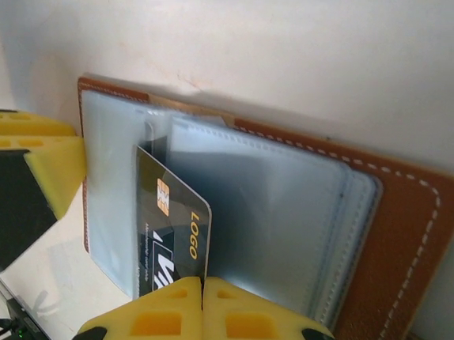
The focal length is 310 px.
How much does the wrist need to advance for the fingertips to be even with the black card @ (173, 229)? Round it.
0.02 m
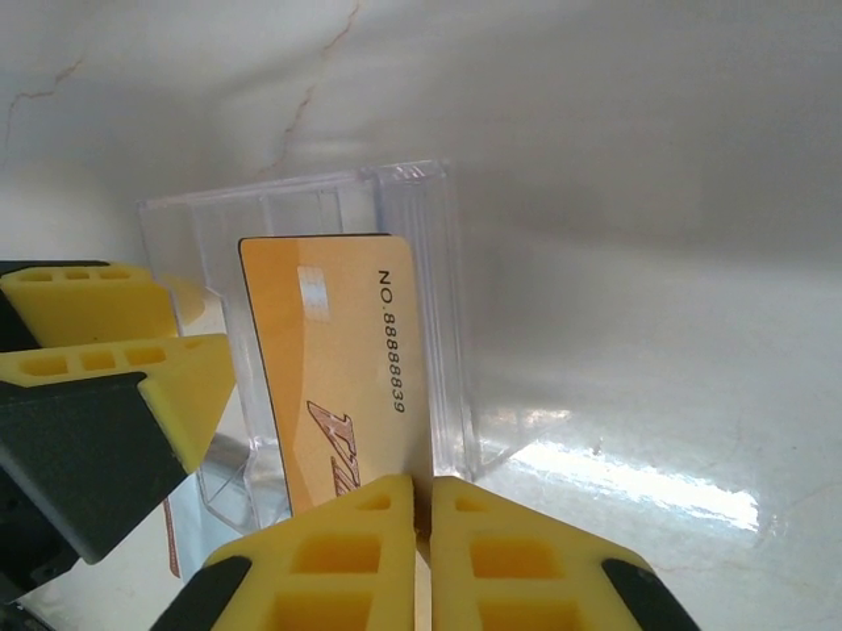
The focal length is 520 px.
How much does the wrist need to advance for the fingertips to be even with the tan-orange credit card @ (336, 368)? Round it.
0.02 m
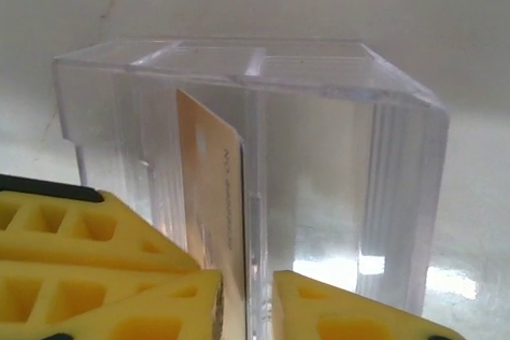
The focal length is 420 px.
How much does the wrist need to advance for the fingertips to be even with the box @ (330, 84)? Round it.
0.06 m
